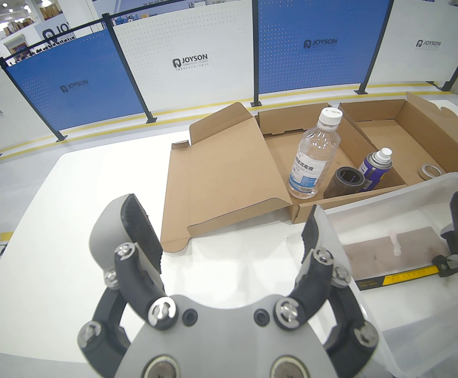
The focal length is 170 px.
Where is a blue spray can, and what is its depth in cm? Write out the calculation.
Position in the image: (377, 163)
Opposite edges: (363, 161), (383, 177)
Size in pixels = √((383 - 363)² + (177 - 161)²) = 26 px
Real size ≈ 4.3 cm
Depth = focal length · real size / size in pixels = 170 · 4.3 / 26 = 28.1 cm
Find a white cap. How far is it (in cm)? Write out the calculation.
Position in the image: (331, 116)
Opposite edges: (319, 114), (339, 122)
Size in pixels = √((339 - 319)² + (122 - 114)²) = 22 px
Real size ≈ 3.1 cm
Depth = focal length · real size / size in pixels = 170 · 3.1 / 22 = 24.0 cm
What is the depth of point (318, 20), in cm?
164.0
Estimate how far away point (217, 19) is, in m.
1.633
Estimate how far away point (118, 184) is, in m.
0.478
